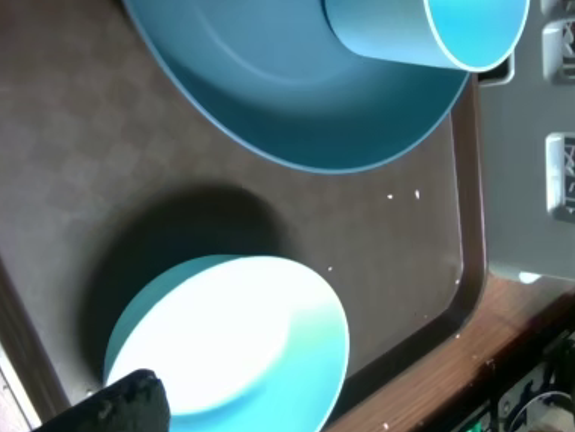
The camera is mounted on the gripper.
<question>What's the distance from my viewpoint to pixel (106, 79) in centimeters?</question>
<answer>22 cm</answer>
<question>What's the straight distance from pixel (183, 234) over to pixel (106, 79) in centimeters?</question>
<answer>8 cm</answer>
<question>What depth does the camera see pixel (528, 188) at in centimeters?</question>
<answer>33 cm</answer>
